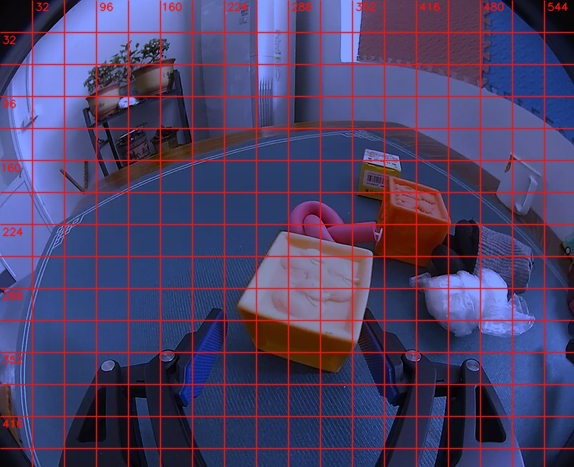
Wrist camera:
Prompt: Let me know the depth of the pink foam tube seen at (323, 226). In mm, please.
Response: 174

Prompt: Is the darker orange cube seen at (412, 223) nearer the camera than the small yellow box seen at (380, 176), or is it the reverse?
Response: darker orange cube

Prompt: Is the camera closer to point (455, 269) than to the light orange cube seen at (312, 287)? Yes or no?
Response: No.

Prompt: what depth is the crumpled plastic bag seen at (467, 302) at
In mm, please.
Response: 107

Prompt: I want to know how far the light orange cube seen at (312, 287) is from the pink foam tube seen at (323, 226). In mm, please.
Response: 84

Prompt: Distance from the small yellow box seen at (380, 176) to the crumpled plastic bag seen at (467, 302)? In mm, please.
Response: 161

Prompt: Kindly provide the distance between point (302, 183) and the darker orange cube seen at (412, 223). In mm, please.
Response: 159

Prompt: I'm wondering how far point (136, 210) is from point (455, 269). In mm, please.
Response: 369

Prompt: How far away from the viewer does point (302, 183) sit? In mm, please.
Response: 271

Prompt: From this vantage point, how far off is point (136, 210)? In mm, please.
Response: 249

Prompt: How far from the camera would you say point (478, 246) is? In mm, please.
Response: 129

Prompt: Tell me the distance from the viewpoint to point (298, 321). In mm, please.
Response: 89

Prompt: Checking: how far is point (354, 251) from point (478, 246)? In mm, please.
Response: 120

